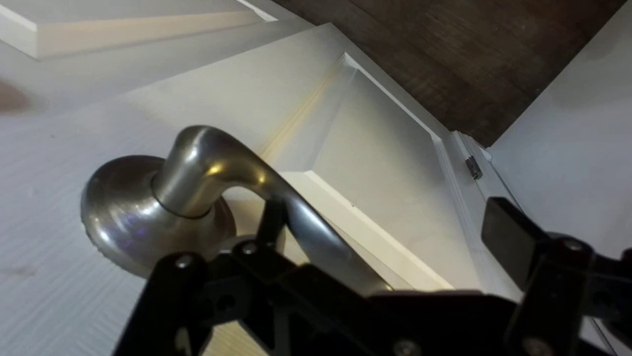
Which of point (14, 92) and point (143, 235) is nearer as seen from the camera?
point (143, 235)

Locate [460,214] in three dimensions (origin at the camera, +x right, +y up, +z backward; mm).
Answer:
(220, -55, -554)

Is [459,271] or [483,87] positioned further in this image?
[483,87]

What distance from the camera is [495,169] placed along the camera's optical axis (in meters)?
0.98

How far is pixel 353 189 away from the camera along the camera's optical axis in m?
0.38

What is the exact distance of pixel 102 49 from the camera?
1.013 feet

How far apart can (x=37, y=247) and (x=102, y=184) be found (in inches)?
1.46

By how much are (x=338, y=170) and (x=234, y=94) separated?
13.4 centimetres

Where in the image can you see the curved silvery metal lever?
(252, 171)

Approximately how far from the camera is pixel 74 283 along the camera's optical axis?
153 millimetres

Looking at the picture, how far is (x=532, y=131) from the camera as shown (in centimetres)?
93.7

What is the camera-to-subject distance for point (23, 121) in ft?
0.65

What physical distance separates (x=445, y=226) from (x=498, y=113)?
28.30 inches

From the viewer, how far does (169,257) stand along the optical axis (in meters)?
0.11

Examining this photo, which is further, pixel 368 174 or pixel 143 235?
pixel 368 174

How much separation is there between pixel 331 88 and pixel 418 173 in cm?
20.5

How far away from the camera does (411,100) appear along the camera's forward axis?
1.02m

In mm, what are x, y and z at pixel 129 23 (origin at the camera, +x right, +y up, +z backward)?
(-194, 161, -384)
